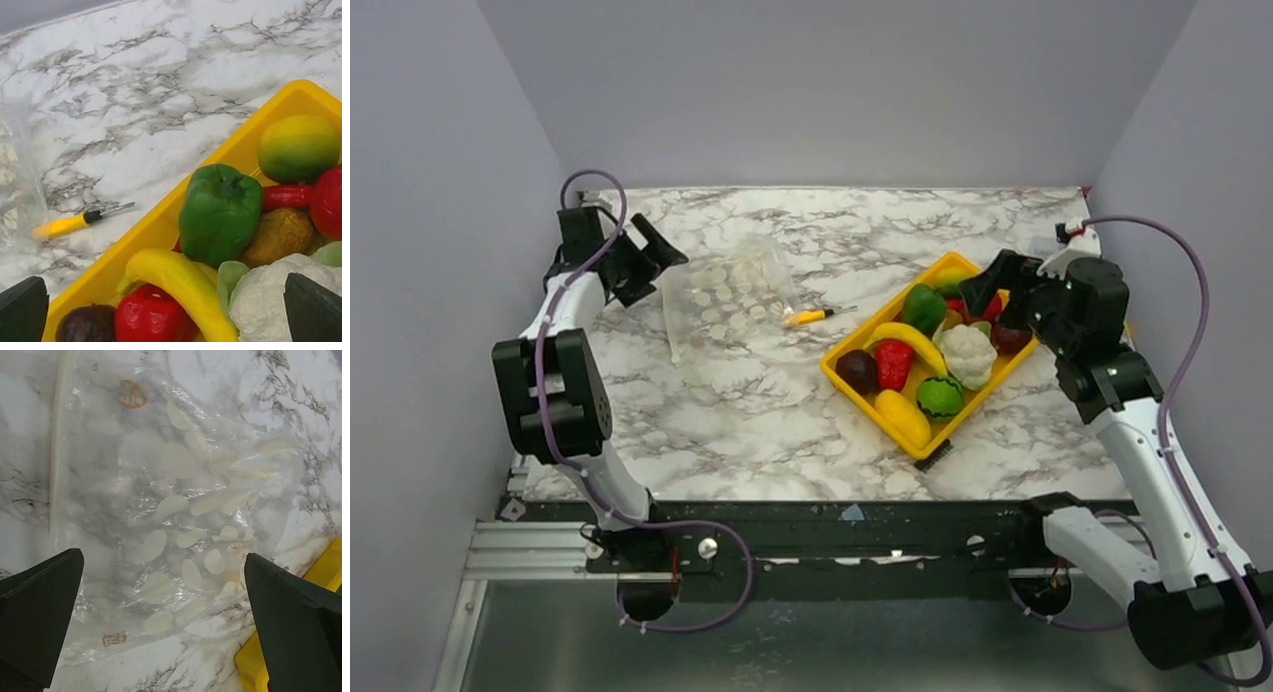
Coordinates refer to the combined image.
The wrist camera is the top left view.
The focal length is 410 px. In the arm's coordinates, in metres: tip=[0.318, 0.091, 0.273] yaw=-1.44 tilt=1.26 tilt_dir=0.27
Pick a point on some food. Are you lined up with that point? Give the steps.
Food: pixel (217, 213)
Spot straight below the gripper: (262, 332)
Gap right in the picture ≈ -0.028 m
Gap up in the picture ≈ 0.095 m
Picture right, in the arm's axes = (cos(yaw), sin(yaw)) = (cos(-1.44), sin(-1.44)) = (0.130, -0.991)
Picture up, in the arm's axes = (-sin(yaw), cos(yaw)) = (0.991, 0.130)
Move = gap right × picture right + gap up × picture up = -0.028 × (0.130, -0.991) + 0.095 × (0.991, 0.130) = (0.091, 0.040) m
New position = tip + move = (0.318, 0.091) + (0.091, 0.040) = (0.409, 0.131) m
Length of the move = √(0.091² + 0.040²) = 0.099 m
Lined up (within 0.02 m)? 0.099 ≥ 0.02, so no
